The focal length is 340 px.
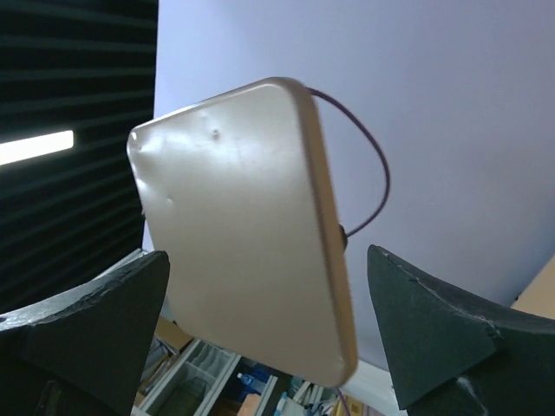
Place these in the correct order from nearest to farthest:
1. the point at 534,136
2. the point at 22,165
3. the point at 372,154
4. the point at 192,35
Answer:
the point at 534,136, the point at 372,154, the point at 192,35, the point at 22,165

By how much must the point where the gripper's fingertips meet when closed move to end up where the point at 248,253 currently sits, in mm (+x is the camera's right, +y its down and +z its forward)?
(-14, 8, 66)

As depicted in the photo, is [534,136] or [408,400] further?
[534,136]

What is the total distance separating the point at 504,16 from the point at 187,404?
2517 mm

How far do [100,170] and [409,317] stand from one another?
11.915ft

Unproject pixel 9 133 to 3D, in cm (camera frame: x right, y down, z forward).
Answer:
(-190.9, -54.3, 239.5)

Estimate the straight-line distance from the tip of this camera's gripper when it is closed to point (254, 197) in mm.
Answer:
56

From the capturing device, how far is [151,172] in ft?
0.857

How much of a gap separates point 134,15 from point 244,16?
9.721 feet

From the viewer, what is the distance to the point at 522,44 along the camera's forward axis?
21.49 inches

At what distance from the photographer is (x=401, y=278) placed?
0.106 metres

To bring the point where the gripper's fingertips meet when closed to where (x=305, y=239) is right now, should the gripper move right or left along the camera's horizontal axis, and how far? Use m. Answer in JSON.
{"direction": "right", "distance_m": 0.020}

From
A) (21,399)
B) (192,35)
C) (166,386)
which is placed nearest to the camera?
(21,399)

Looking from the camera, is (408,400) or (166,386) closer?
(408,400)

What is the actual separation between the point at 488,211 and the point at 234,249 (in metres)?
0.624

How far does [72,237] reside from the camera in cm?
312.9

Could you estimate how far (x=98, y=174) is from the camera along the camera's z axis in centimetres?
324.1

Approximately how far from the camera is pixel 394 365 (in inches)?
4.53

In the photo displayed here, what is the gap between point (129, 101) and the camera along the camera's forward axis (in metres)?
3.420

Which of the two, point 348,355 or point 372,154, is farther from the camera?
point 372,154

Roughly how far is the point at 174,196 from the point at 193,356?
2.394m

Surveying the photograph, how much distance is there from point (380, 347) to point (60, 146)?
2886 millimetres

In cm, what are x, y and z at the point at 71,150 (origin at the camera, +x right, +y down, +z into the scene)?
(-178.3, -51.8, 291.7)

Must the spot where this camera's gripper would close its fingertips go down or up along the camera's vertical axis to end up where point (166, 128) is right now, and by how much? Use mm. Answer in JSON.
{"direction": "up", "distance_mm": 76}

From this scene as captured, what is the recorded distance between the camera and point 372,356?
0.925 m

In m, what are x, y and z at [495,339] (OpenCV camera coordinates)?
(0.038, 0.023, 0.060)

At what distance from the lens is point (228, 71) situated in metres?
0.763
